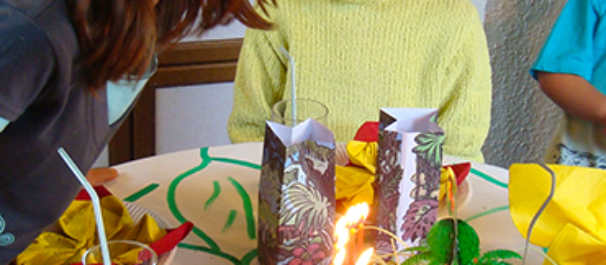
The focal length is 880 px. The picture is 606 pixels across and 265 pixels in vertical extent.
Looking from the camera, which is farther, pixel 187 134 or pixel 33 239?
pixel 187 134

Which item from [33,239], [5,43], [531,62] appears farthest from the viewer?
[531,62]

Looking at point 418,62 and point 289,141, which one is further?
point 418,62

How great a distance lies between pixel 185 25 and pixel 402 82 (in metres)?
0.63

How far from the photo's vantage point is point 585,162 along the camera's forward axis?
1.77m

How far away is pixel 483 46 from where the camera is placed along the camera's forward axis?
62.8 inches

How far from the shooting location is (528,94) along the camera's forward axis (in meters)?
2.15

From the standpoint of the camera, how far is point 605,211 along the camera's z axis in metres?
0.91

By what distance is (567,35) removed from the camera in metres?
1.75

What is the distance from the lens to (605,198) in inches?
35.9

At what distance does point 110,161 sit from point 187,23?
147 cm

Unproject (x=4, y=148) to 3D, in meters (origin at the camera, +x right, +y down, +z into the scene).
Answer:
(-0.31, 0.02, 0.91)

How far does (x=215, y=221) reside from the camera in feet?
3.54

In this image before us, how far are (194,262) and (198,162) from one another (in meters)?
0.26

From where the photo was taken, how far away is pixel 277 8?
1.59 metres

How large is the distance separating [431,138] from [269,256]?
213 mm

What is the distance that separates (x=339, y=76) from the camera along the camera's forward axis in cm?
159

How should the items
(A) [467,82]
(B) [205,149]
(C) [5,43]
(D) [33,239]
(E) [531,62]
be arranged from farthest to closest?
(E) [531,62]
(A) [467,82]
(B) [205,149]
(D) [33,239]
(C) [5,43]

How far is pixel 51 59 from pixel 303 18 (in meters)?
0.82

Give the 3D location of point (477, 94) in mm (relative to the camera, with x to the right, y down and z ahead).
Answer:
(311, -69, 1568)

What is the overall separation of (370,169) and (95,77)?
1.20ft

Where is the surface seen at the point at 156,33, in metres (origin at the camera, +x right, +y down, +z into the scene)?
(-0.17, -0.11, 0.99)

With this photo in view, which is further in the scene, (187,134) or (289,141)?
(187,134)
